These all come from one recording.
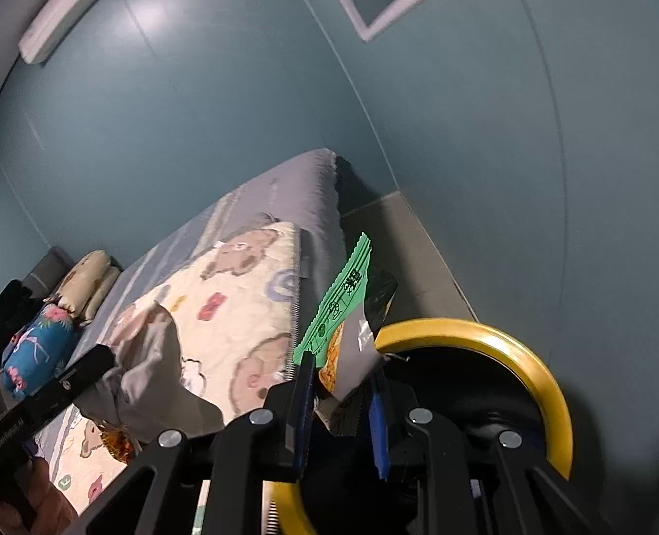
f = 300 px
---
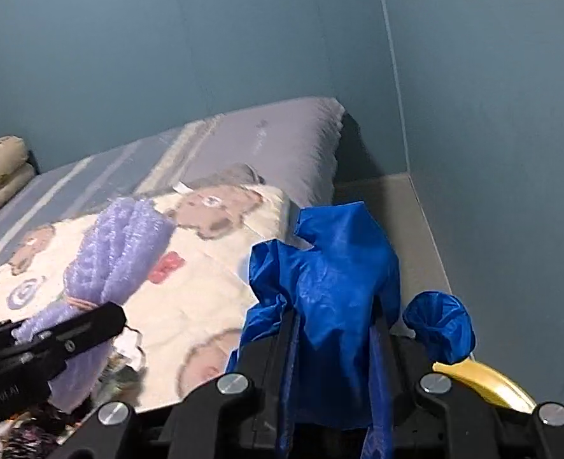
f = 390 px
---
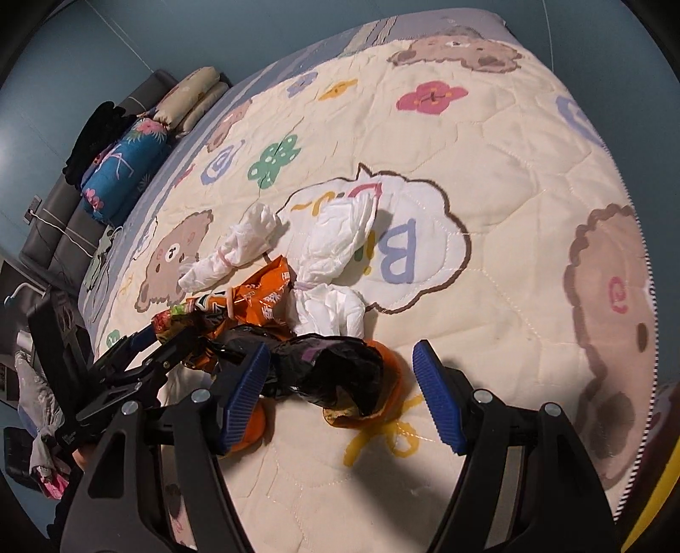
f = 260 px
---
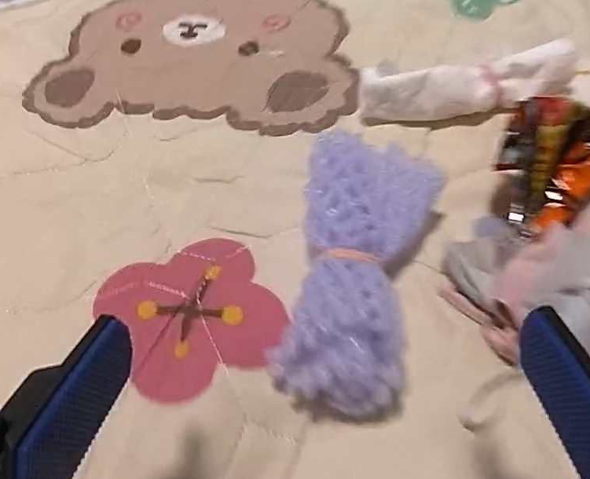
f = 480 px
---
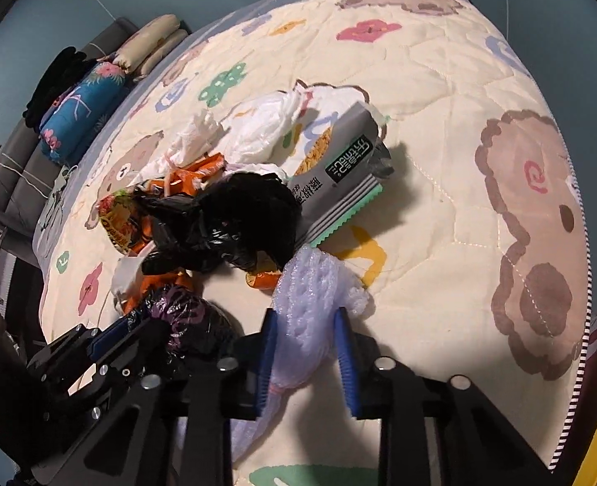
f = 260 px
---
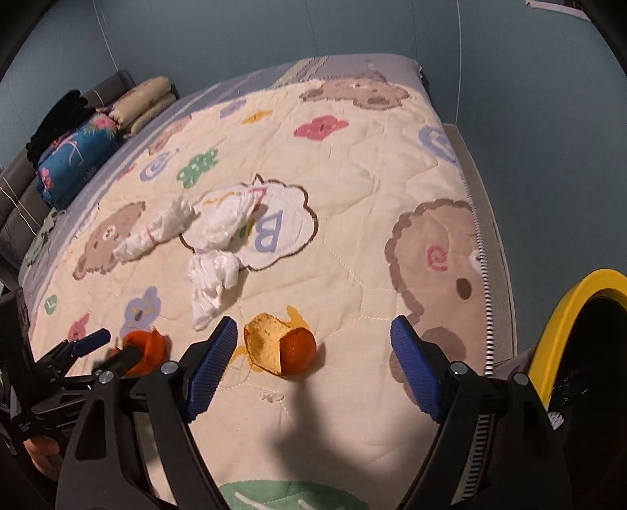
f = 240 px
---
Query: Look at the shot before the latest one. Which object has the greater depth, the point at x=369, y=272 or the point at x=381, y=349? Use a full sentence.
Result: Seen from the camera, of the point at x=369, y=272 and the point at x=381, y=349 the further one is the point at x=369, y=272.
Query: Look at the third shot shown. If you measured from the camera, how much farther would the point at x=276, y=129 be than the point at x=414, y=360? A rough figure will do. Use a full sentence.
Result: How much farther the point at x=276, y=129 is than the point at x=414, y=360 from the camera: 27 cm.
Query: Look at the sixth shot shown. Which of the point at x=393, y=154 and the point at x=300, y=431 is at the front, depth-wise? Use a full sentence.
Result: Between the point at x=393, y=154 and the point at x=300, y=431, the one more in the foreground is the point at x=300, y=431.
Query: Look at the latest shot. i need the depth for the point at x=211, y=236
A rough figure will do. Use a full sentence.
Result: Looking through the camera, the point at x=211, y=236 is about 23 cm away.
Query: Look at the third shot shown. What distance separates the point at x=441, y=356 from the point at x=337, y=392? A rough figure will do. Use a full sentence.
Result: The distance of the point at x=441, y=356 from the point at x=337, y=392 is about 6 cm.
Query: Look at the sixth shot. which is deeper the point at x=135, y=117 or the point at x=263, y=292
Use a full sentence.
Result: From the camera's viewpoint, the farther of the point at x=135, y=117 and the point at x=263, y=292 is the point at x=135, y=117.
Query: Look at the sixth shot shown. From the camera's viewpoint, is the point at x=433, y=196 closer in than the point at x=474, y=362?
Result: Nope.
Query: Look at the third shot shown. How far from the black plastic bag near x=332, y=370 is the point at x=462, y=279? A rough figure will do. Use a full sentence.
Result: As the crow flies, the point at x=462, y=279 to the black plastic bag near x=332, y=370 is 10 cm.
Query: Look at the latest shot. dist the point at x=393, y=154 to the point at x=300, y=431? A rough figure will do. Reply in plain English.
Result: Straight-line distance, the point at x=393, y=154 to the point at x=300, y=431: 30 cm.
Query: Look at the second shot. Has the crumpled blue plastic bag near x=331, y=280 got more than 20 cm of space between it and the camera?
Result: Nope.
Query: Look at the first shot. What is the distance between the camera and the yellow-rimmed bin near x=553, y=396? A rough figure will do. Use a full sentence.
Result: The distance between the lens and the yellow-rimmed bin near x=553, y=396 is 18 cm.
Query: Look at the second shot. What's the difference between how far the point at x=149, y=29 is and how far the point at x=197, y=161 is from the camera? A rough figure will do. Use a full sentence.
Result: The point at x=149, y=29 is farther from the camera than the point at x=197, y=161 by 34 cm.
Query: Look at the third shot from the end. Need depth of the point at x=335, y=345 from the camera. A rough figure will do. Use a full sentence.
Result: The camera sees the point at x=335, y=345 at a depth of 16 cm.
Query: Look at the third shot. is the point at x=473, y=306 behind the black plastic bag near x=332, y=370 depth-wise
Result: Yep.
